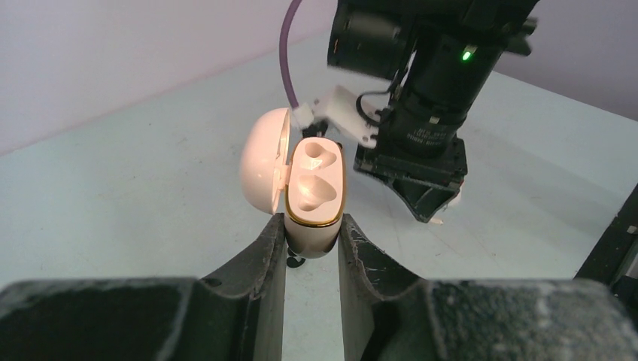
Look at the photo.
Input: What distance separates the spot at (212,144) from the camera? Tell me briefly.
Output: Somewhere near 52.8 centimeters.
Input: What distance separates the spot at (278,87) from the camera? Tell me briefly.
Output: Somewhere near 64.8 centimeters.
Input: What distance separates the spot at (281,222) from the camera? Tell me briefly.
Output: Somewhere near 12.9 centimeters.
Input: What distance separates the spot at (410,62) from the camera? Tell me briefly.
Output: Somewhere near 25.4 centimeters.
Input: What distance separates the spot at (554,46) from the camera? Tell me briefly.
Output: Somewhere near 59.7 centimeters.
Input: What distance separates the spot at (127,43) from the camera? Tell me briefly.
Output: Somewhere near 56.7 centimeters.
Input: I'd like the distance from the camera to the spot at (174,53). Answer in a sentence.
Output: It's about 62.8 centimeters away.
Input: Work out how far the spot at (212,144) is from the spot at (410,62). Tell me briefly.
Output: Straight line: 37.1 centimeters.
